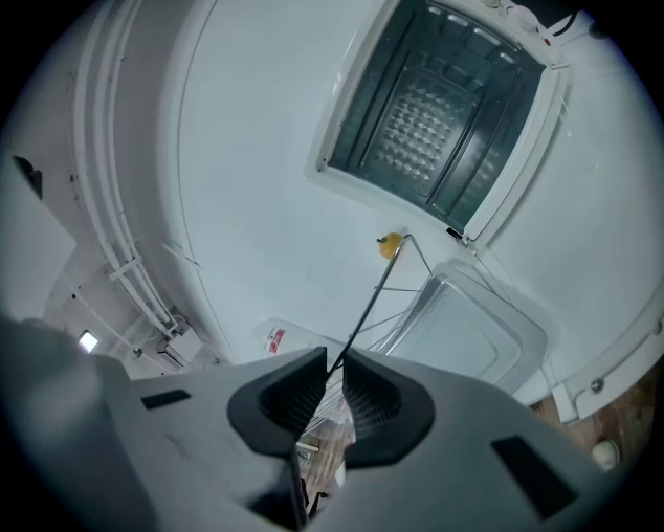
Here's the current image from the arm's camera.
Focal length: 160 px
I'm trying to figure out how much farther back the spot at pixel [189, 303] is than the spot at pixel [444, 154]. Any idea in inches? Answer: 61.0
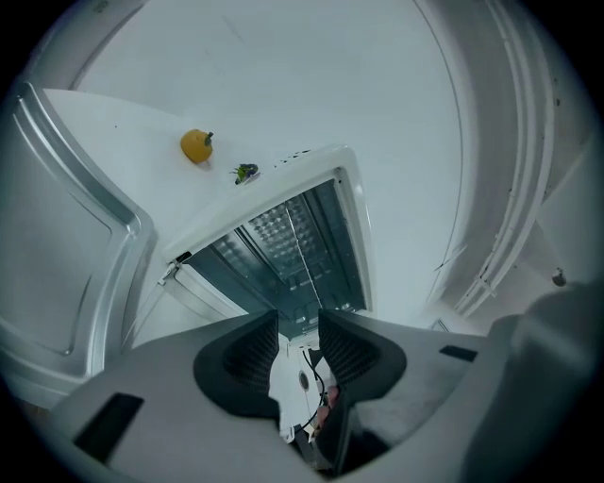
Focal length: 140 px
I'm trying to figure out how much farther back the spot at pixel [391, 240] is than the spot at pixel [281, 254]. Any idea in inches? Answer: 11.5
